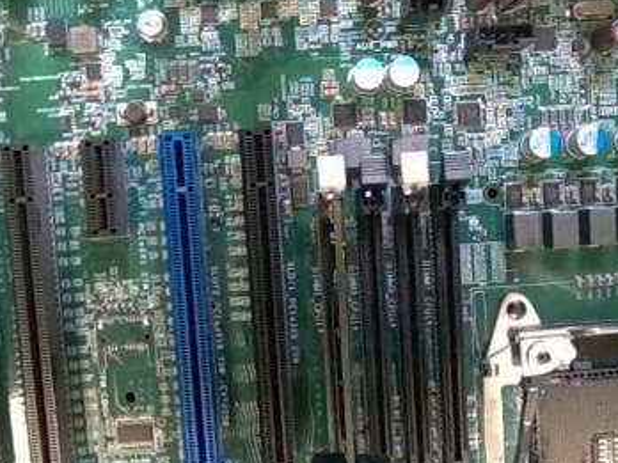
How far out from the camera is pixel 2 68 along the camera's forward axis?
0.616ft

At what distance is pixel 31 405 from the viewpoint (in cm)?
18.2

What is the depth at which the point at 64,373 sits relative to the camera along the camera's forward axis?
0.619 feet

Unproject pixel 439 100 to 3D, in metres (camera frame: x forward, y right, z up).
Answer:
(0.193, 0.035, 0.035)

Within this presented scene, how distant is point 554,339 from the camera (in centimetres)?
19.1

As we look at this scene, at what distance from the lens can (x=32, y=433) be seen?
182 mm

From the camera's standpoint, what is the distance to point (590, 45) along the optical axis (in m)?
0.195

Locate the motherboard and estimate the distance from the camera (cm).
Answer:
(141, 80), 19.0 cm

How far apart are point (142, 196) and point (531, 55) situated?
11.2 cm

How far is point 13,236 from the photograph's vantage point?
18.0 centimetres

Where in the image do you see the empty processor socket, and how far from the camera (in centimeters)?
(617, 453), 19.4 centimeters

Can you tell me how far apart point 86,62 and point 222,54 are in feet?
0.120

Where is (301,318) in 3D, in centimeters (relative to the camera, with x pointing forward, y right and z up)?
(19.2, -0.2, -2.4)

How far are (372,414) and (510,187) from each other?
0.073 meters

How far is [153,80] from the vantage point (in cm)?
19.0

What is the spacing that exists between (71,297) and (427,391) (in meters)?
0.101
